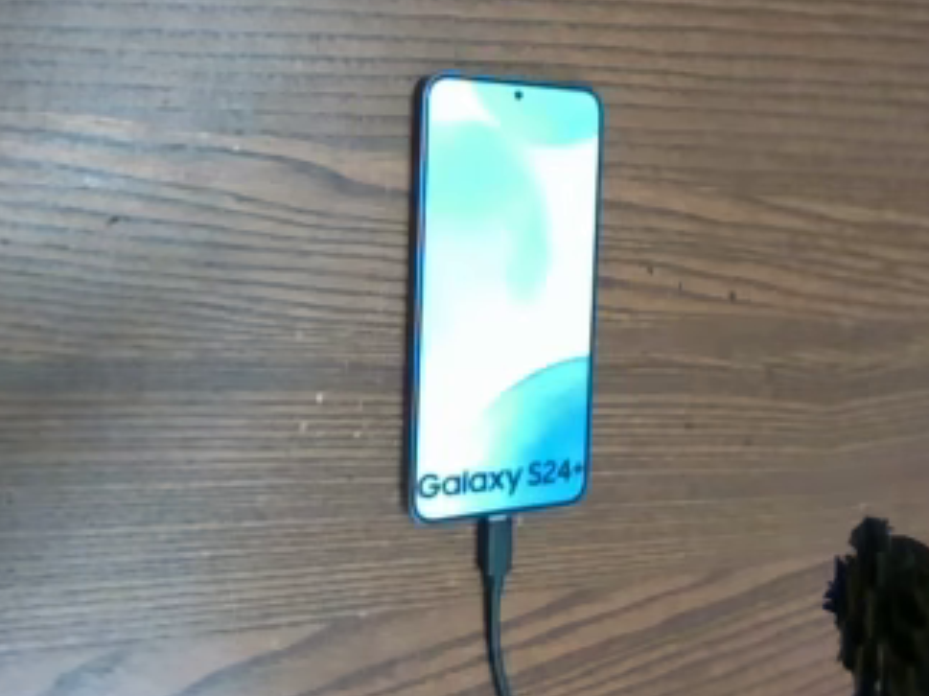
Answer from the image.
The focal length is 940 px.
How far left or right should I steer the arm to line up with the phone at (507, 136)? Right: 0.035 meters
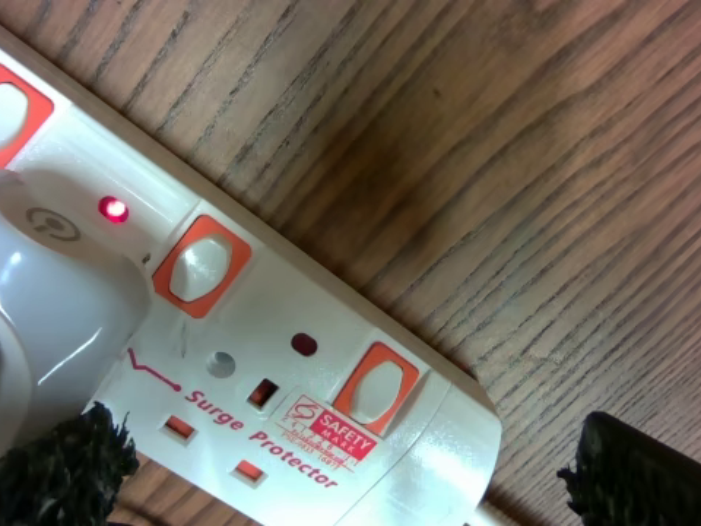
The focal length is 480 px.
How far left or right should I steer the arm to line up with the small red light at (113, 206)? Left: 0.055 meters
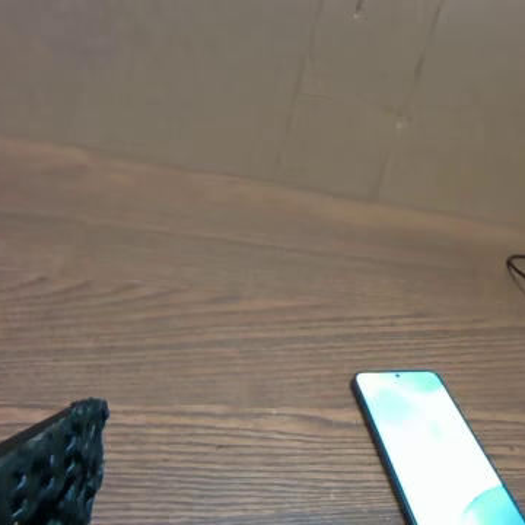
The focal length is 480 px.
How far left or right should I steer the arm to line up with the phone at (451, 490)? Right: 0.073 meters
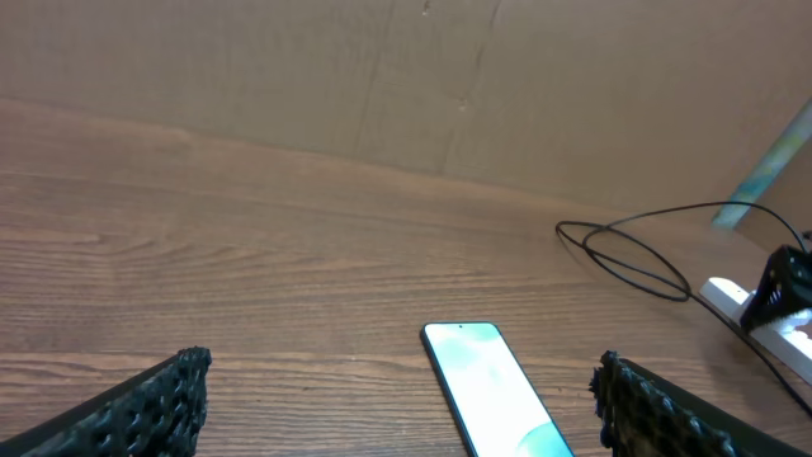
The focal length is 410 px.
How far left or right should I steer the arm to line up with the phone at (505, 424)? Right: 0.071 meters
